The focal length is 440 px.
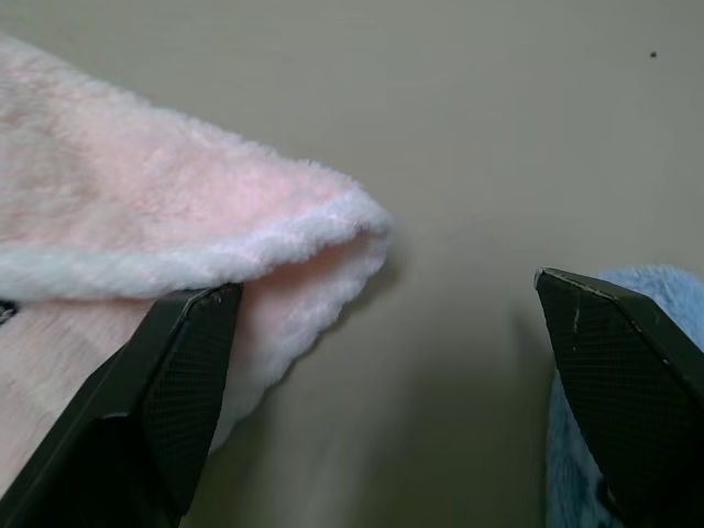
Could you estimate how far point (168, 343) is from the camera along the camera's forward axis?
6.5 centimetres

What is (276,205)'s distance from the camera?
0.333 feet

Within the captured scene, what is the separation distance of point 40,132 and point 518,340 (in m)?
0.142

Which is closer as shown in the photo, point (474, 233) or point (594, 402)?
point (594, 402)

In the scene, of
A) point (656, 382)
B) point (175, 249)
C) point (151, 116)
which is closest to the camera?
point (656, 382)

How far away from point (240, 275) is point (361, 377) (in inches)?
1.73

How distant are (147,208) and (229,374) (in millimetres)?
43

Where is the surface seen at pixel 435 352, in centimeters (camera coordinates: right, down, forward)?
(2.4, 2.5, 12.1)

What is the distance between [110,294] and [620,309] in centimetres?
9.1

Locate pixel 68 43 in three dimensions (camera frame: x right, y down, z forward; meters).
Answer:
(-0.076, -0.060, 0.116)

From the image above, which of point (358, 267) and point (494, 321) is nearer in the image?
point (358, 267)

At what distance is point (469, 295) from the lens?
13.1cm

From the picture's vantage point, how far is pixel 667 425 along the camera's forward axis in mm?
61

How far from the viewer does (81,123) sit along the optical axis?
110mm

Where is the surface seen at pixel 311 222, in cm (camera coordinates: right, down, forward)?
(-0.8, -0.9, 9.3)

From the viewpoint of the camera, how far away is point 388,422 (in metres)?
0.110

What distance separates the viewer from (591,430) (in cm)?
7.9

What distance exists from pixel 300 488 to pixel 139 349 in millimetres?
54

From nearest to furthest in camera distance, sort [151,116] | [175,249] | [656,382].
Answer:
[656,382]
[175,249]
[151,116]

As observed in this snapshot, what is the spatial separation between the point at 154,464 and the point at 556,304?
8.3cm

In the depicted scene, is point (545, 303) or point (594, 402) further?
point (545, 303)

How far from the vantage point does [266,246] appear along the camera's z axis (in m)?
0.089

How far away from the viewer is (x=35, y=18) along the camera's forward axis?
0.115 m
